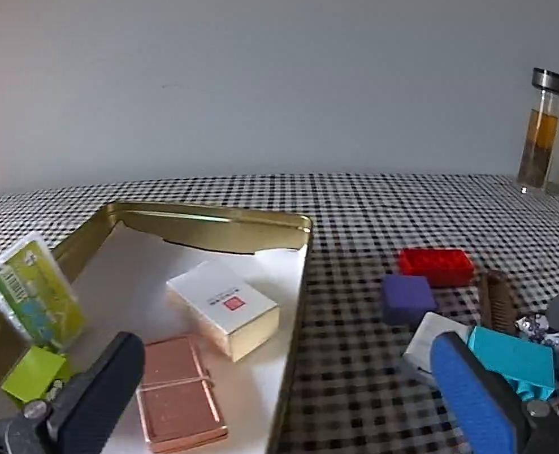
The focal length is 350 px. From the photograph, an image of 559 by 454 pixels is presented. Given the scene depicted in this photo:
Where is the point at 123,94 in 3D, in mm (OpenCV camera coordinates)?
(-228, -194, 441)

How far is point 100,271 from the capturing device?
0.882 feet

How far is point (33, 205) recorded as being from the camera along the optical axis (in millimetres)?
426

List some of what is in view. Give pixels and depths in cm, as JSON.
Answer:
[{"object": "copper case", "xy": [180, 395], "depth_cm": 16.3}, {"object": "lime block", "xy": [33, 372], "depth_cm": 14.6}, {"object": "gold tin tray", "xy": [206, 220], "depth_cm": 29.9}, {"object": "red brick", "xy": [435, 265], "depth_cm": 27.3}, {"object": "purple block", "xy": [406, 295], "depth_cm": 24.1}, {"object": "white box", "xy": [228, 305], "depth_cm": 21.3}]

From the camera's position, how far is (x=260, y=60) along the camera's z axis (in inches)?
17.07

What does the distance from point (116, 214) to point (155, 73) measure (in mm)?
241

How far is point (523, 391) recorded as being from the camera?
15.1 cm

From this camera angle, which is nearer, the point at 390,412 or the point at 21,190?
the point at 390,412

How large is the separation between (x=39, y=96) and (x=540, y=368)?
0.68 m

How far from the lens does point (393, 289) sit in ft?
0.82

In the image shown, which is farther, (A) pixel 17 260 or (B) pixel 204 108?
(B) pixel 204 108

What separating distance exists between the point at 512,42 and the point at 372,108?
0.29 metres

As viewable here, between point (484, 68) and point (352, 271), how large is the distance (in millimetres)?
419

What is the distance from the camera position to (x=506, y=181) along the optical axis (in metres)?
0.51

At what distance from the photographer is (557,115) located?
1.328 ft

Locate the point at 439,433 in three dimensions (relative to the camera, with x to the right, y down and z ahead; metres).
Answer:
(0.092, 0.119, 0.158)

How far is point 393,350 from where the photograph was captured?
218mm

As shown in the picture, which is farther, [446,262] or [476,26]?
[476,26]
